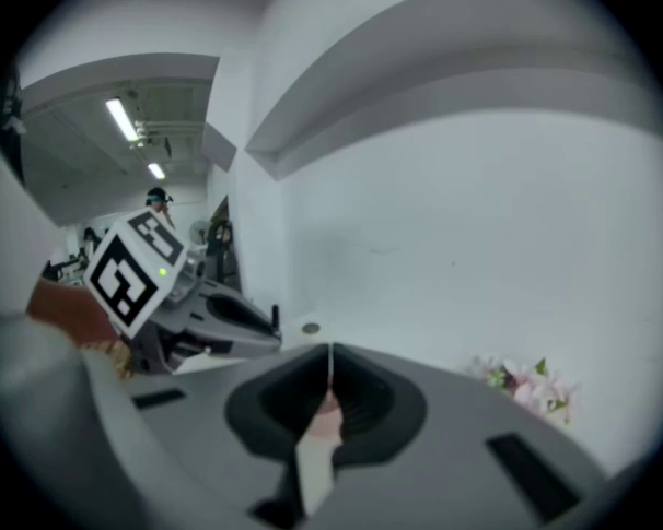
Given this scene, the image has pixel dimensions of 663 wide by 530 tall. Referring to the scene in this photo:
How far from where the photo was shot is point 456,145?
0.226 metres

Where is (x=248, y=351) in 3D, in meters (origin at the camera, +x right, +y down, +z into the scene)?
(-0.082, 0.086, 0.143)

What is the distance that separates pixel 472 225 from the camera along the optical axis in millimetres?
245

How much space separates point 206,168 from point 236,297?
6.309 m

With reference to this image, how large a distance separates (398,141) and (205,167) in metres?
6.241

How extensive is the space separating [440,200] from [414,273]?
0.166 meters

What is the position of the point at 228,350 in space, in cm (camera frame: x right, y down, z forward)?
(-9.7, 8.1, 13.0)

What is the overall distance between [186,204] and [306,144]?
6632 mm

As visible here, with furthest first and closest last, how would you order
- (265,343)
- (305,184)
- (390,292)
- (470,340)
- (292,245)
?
(292,245) > (305,184) > (390,292) > (470,340) > (265,343)

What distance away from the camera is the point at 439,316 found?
31.9 cm

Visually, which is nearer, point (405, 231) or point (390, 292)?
point (405, 231)

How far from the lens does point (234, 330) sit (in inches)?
5.49

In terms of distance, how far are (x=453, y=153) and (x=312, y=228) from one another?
49.2 centimetres

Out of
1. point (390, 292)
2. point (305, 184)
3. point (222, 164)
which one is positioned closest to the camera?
point (390, 292)

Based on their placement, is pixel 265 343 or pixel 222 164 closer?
pixel 265 343

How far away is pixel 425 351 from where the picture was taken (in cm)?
35.4

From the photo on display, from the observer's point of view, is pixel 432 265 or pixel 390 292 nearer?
pixel 432 265

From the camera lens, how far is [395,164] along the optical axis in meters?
0.330

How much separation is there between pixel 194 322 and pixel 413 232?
1.284 feet

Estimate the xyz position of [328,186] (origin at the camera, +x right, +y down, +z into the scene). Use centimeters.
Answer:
(-0.8, -25.6, 50.4)

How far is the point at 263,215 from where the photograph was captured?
0.762 m

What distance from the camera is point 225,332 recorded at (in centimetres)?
12.9

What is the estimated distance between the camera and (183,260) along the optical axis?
122mm
